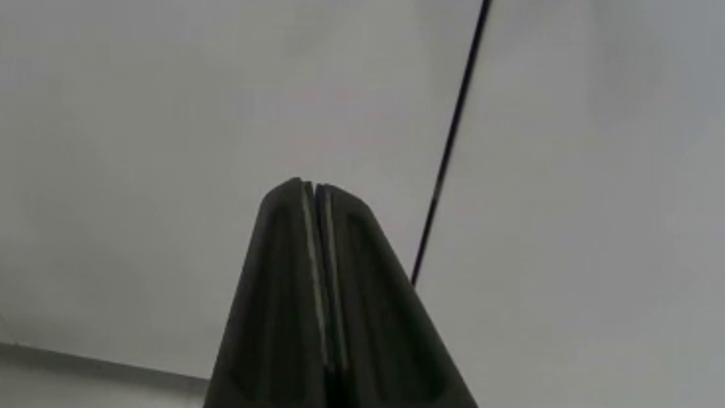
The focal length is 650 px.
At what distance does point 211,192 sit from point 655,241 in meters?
0.316

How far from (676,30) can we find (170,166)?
1.030ft

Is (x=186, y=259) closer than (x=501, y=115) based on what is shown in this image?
No

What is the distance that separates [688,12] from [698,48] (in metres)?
0.024

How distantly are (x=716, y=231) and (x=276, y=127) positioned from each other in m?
0.306

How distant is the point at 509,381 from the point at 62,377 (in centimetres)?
51.7

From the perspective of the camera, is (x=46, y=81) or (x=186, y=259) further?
(x=186, y=259)

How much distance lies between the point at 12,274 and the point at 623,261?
0.527 metres

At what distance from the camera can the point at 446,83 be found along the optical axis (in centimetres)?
38.7

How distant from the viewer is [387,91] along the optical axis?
0.393 m

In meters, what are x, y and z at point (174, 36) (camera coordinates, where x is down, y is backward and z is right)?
(-0.096, -0.365, -0.109)

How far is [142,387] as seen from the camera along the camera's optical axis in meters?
0.749

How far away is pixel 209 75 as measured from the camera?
38.6cm

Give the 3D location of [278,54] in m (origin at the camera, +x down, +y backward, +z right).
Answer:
(-0.086, -0.374, -0.049)

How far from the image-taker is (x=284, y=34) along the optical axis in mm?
363

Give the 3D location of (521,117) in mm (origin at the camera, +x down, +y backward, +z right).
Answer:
(-51, -405, 92)

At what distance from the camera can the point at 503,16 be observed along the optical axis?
35.4 cm

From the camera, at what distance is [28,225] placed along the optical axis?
0.514m

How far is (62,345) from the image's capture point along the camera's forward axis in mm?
688

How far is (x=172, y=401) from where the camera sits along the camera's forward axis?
0.744 metres
